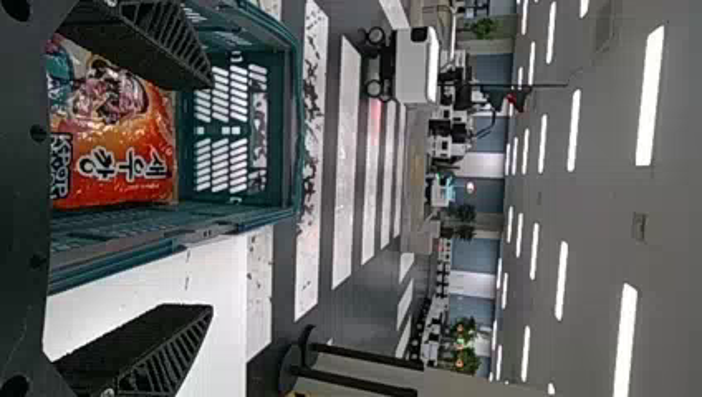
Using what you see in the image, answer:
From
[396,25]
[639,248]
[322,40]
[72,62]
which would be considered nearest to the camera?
[72,62]

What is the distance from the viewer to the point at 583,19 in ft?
17.906

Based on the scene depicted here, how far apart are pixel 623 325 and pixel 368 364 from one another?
8.296 feet

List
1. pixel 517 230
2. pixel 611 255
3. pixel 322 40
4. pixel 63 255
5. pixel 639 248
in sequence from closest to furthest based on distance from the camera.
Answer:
pixel 63 255 < pixel 322 40 < pixel 639 248 < pixel 611 255 < pixel 517 230

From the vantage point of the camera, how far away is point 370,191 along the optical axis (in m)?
4.256

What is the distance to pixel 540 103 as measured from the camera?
27.210 ft

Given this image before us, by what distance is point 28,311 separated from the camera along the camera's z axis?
4.69 inches

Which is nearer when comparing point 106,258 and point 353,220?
point 106,258

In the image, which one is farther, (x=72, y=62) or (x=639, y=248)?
(x=639, y=248)

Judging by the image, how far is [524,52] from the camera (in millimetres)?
10849

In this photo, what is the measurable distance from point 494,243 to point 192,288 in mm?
14947

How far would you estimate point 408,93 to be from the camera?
150.84 inches

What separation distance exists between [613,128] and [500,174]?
10.220 m

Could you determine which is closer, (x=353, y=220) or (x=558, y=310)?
(x=353, y=220)

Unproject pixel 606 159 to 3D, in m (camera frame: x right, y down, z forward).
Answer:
(3.049, -0.445, 4.246)

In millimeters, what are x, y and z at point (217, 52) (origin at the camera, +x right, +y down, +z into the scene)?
(-161, -175, 430)

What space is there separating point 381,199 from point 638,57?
318.7 cm

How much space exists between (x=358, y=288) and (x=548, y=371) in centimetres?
419.7

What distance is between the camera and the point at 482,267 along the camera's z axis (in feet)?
46.676

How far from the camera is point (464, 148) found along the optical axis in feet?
31.330

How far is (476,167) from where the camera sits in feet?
46.664

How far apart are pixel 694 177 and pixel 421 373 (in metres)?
2.514

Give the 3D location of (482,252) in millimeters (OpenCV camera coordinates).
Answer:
(5219, 2207, 14238)
